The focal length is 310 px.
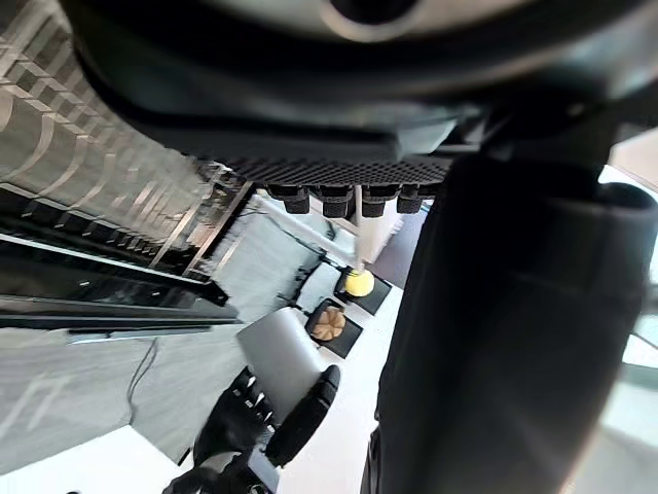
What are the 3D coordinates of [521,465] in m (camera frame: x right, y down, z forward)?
(0.029, 0.033, 0.050)

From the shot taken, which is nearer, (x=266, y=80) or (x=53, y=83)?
(x=266, y=80)

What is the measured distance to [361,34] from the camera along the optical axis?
38 mm

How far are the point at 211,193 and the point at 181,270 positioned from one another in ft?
0.471

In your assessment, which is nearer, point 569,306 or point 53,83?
point 569,306

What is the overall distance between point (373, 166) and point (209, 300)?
572 millimetres

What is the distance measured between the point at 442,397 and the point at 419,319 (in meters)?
0.014

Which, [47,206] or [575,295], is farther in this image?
[47,206]

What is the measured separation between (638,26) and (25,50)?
37.0cm

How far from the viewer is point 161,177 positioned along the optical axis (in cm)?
43.3

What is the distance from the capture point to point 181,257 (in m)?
0.539

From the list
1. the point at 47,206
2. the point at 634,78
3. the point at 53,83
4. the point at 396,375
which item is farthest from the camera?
the point at 47,206

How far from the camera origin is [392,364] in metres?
0.068

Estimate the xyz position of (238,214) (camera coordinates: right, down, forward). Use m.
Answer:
(-0.213, -0.098, 0.612)

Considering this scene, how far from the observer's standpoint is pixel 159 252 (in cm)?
49.5

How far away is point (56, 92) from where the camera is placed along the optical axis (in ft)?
0.853

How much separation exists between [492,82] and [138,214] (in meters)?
0.499

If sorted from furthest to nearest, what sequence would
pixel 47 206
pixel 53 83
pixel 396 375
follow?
pixel 47 206, pixel 53 83, pixel 396 375

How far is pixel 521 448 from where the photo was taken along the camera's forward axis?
50mm

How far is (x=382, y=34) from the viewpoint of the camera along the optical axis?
38 mm

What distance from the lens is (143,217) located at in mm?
440

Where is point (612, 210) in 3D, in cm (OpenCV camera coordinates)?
(3.7, -0.7, 4.3)

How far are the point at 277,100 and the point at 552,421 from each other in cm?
6.4
